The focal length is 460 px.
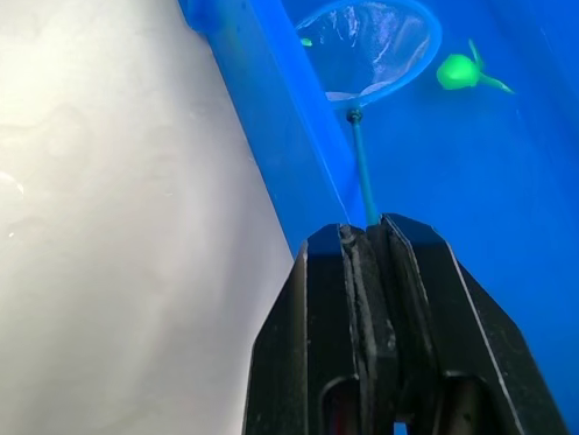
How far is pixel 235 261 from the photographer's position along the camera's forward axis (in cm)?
20.2

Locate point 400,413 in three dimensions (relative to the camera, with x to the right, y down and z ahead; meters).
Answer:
(0.015, 0.027, 0.062)

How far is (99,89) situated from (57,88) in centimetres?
1.8

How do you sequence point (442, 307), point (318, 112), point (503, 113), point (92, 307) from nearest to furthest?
point (442, 307)
point (318, 112)
point (92, 307)
point (503, 113)

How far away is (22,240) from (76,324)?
4.2 centimetres

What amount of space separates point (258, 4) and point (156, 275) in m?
0.113

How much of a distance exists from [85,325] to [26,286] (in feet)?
0.091

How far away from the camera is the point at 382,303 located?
66mm

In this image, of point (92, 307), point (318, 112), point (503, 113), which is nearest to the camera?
point (318, 112)

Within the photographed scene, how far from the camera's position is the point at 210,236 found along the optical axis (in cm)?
20.5

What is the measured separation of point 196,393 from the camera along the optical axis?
17.5cm

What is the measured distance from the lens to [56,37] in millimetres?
235

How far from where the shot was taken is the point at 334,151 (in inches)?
4.83

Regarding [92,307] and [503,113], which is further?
[503,113]

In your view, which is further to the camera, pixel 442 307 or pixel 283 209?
pixel 283 209

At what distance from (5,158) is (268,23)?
5.35 inches

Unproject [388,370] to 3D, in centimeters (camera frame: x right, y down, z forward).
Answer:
(1.3, 2.0, 5.9)

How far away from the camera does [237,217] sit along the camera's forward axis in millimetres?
212

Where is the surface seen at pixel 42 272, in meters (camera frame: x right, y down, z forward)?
(-0.097, 0.021, 0.184)

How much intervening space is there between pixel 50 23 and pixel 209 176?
4.58 inches

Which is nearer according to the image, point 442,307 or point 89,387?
point 442,307

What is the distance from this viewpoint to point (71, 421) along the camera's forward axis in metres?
0.163

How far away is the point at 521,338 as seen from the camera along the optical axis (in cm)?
5.9
